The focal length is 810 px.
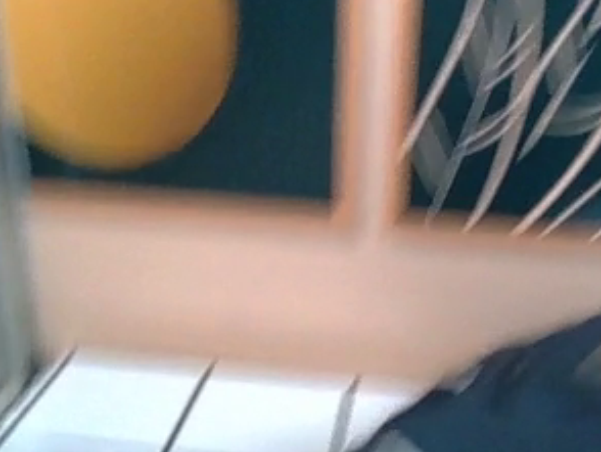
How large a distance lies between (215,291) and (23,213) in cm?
14.1

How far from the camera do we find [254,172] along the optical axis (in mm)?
534

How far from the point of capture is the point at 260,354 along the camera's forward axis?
58.1 cm

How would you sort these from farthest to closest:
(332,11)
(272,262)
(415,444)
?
(272,262)
(332,11)
(415,444)

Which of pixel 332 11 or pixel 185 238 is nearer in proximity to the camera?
pixel 332 11

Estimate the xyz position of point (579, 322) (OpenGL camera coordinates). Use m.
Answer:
(0.177, -0.061, -0.498)

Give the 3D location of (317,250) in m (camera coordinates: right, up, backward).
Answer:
(0.013, -0.017, -0.546)

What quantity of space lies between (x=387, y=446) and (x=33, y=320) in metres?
0.365

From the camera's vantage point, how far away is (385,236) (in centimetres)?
53.4

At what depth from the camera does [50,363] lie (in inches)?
23.25

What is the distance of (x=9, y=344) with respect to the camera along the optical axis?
1.938 ft

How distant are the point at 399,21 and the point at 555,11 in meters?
0.091

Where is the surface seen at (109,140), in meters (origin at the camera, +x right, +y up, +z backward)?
(-0.124, 0.056, -0.544)

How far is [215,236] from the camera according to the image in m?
0.556

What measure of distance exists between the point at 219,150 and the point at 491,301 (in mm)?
206

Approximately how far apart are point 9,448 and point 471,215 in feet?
1.036

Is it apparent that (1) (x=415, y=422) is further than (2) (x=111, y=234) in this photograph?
No

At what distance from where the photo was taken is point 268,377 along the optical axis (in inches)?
22.08

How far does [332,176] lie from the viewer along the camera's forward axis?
526 millimetres

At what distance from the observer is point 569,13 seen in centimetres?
46.2

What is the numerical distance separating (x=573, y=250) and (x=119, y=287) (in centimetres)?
31.3

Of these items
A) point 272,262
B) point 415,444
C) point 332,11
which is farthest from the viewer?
point 272,262

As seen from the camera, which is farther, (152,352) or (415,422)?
(152,352)
